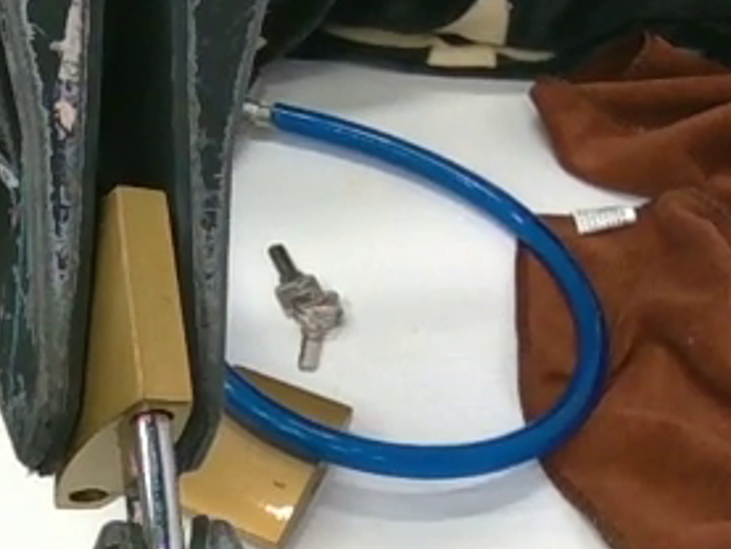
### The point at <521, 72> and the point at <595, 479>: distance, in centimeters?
24 cm.

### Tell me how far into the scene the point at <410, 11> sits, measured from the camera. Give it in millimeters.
565 mm.

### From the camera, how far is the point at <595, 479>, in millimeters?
421 mm.

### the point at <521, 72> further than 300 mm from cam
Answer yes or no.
Yes.

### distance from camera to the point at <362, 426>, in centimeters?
44 cm.

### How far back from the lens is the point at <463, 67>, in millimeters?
594 mm.

